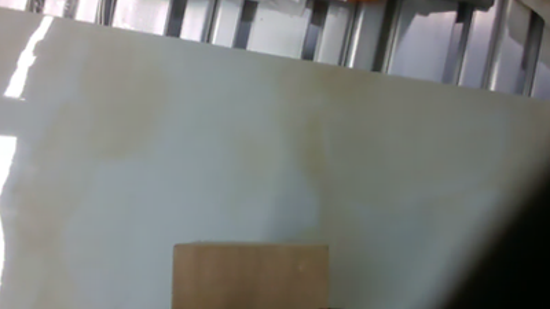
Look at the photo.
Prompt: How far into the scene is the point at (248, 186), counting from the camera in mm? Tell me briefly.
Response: It's about 348 millimeters away.

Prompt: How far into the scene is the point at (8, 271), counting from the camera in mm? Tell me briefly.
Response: It's about 349 millimeters away.

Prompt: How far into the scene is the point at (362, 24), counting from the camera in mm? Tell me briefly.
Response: It's about 352 millimeters away.

